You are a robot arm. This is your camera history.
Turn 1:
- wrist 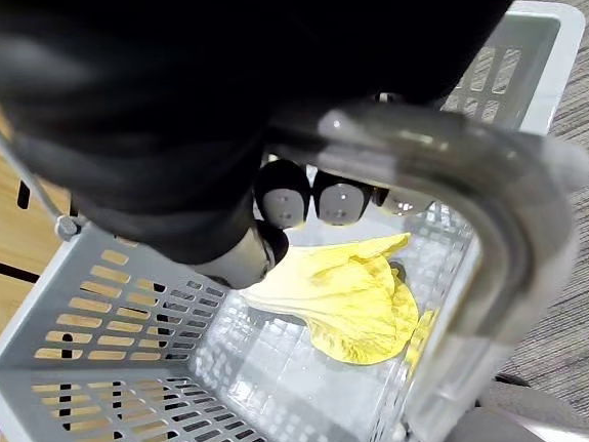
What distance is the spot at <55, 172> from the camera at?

5.0 centimetres.

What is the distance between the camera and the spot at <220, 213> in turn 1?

6.6 centimetres.

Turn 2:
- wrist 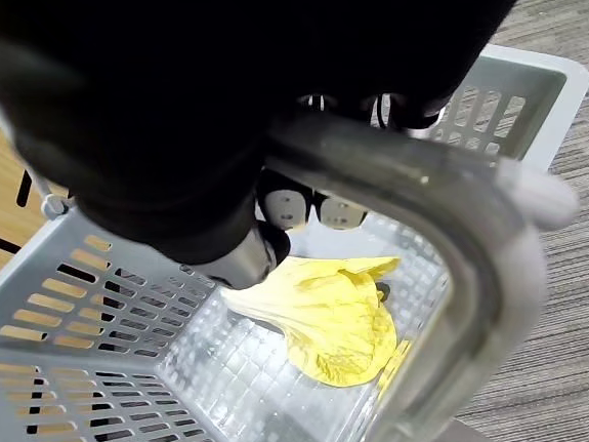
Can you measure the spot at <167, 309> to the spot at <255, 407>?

13.5 centimetres.

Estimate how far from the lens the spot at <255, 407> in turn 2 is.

30.0 centimetres.

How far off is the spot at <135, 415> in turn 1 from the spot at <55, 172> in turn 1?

28.6 centimetres.

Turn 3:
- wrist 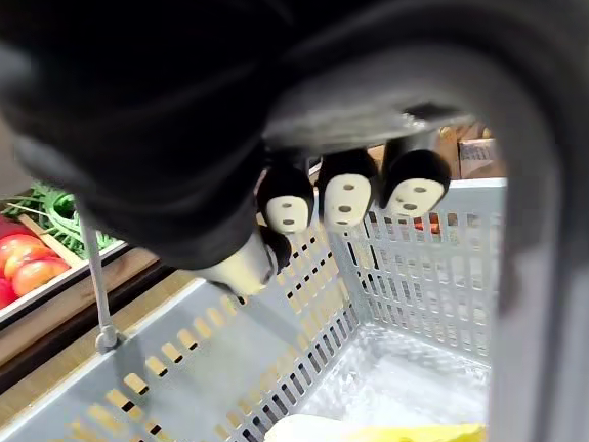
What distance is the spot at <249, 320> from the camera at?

27.6 centimetres.

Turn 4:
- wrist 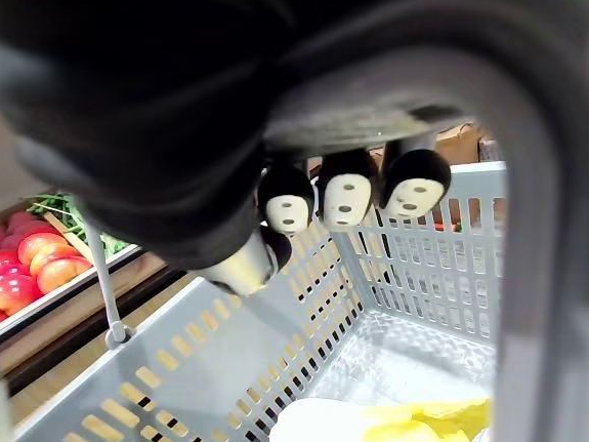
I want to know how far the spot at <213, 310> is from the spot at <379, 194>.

18.0 centimetres.

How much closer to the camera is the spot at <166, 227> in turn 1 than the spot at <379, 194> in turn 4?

4.7 centimetres.

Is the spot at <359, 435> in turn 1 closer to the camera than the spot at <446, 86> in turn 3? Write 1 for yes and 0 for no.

0

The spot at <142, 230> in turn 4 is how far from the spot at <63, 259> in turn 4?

54.0 centimetres.

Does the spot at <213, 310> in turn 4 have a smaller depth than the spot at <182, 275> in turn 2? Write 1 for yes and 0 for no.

1

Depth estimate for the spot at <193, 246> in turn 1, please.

7.0 centimetres.

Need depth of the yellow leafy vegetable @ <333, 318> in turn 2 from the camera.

29.2 centimetres.

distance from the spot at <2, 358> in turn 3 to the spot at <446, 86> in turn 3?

59.4 centimetres.

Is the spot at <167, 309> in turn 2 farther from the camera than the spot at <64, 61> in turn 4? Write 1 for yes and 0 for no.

1

